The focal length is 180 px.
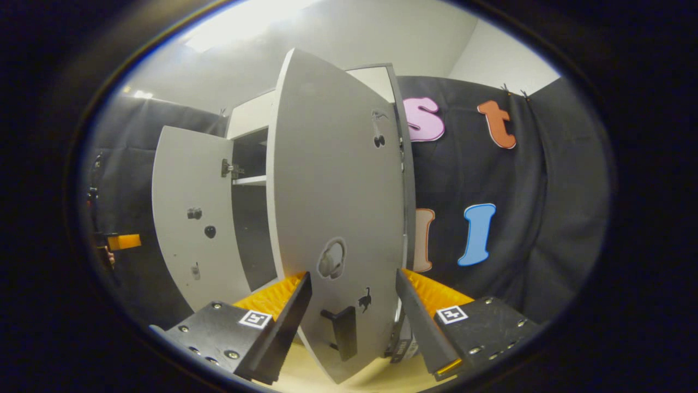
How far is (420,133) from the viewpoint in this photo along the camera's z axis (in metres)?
0.585

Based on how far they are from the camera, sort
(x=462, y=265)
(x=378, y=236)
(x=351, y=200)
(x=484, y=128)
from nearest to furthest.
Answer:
(x=351, y=200), (x=378, y=236), (x=484, y=128), (x=462, y=265)

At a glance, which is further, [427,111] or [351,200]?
[427,111]

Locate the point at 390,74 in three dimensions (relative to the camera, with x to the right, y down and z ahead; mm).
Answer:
(98, -353, 320)

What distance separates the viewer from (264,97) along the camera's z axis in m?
0.404

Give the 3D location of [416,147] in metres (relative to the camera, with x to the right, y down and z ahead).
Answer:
(0.248, -0.227, 0.599)

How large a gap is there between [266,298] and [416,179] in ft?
2.041

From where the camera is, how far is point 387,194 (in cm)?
27.3

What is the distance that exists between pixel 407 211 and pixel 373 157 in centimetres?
14.3

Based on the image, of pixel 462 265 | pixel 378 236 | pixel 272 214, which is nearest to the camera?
pixel 272 214

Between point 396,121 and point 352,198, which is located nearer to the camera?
point 352,198

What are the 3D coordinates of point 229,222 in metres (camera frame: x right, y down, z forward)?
(-0.369, 0.076, 0.443)

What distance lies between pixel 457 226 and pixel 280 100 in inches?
27.59

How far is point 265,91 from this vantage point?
40.8 cm

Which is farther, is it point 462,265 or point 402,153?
point 462,265

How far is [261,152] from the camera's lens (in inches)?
23.39

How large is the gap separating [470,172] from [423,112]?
1.056 ft

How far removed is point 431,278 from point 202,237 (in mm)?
851

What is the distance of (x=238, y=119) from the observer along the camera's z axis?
0.430 meters

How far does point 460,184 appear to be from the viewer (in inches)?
22.33

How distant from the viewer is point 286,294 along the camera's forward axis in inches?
3.95

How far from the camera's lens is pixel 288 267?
12.8 centimetres

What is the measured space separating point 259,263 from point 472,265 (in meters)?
0.869
